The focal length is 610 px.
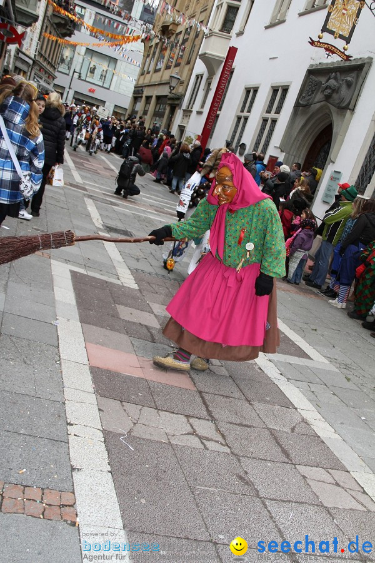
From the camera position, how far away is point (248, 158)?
1514cm

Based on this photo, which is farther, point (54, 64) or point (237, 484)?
point (54, 64)

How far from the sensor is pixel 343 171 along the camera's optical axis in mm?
14250

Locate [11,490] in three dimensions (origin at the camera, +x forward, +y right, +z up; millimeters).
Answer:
(2904, -836, -991)

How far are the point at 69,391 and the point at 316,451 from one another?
1.82 metres

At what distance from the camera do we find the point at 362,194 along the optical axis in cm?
1338

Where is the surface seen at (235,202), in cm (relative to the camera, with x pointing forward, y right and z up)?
(469, 37, 61)

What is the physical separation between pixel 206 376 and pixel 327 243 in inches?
246

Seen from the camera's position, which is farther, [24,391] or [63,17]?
[63,17]

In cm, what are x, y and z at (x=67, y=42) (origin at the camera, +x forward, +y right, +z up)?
(4084, -800, 1598)

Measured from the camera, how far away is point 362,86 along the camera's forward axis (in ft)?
46.4

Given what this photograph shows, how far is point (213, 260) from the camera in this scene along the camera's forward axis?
4.99 m

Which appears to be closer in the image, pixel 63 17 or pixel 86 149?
pixel 86 149

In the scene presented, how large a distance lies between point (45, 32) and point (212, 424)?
139 ft

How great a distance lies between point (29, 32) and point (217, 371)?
114ft

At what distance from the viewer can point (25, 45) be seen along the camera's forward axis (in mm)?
34594

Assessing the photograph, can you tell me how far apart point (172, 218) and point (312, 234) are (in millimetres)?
4275

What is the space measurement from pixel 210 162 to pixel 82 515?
5388mm

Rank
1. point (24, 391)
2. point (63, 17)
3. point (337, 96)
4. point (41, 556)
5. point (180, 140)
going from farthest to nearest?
point (63, 17), point (180, 140), point (337, 96), point (24, 391), point (41, 556)

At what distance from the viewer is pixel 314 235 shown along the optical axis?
1075cm

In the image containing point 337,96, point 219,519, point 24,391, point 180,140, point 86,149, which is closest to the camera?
point 219,519

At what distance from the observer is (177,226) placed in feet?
16.8

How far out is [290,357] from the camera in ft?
21.5
